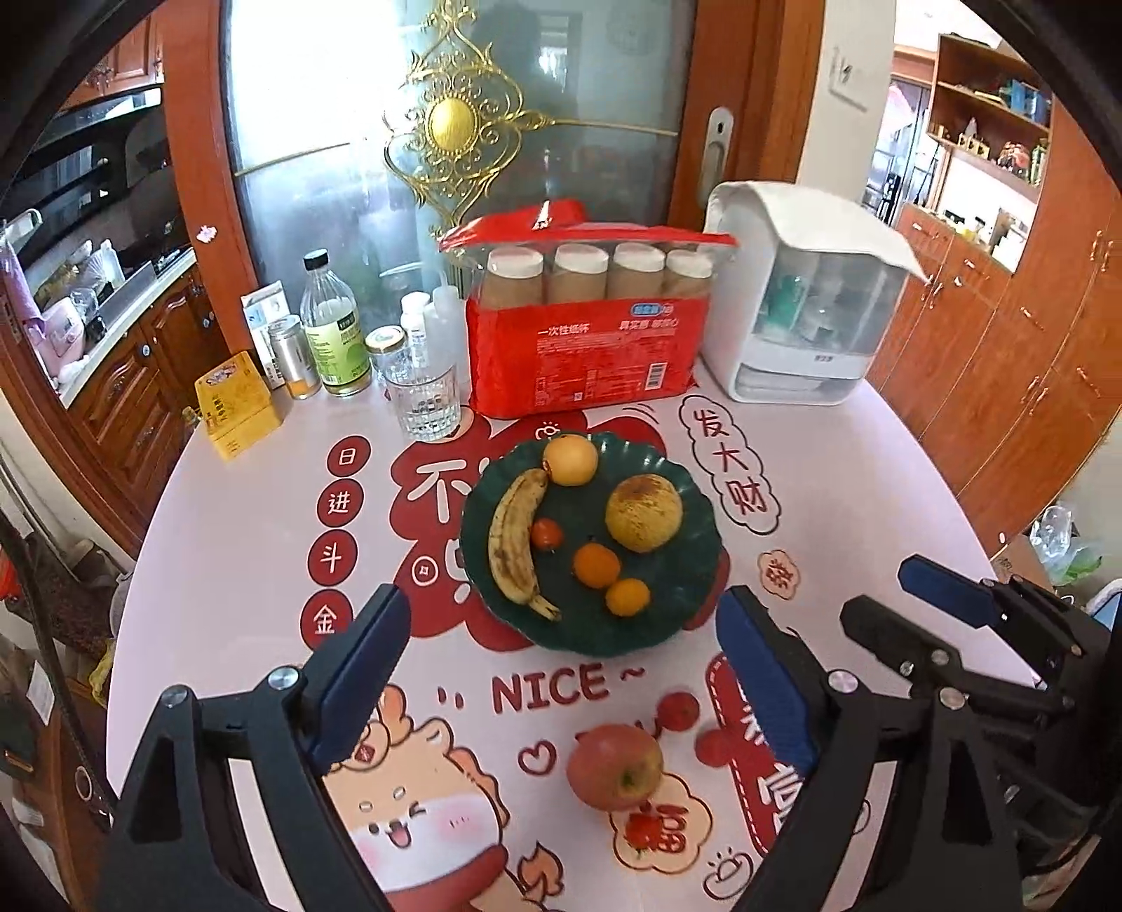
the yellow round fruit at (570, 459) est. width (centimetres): 5
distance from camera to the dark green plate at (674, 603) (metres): 0.34
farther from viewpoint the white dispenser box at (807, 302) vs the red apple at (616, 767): white dispenser box
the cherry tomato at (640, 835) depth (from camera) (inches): 9
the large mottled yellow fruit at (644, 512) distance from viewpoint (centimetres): 35
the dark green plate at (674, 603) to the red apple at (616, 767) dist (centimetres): 15
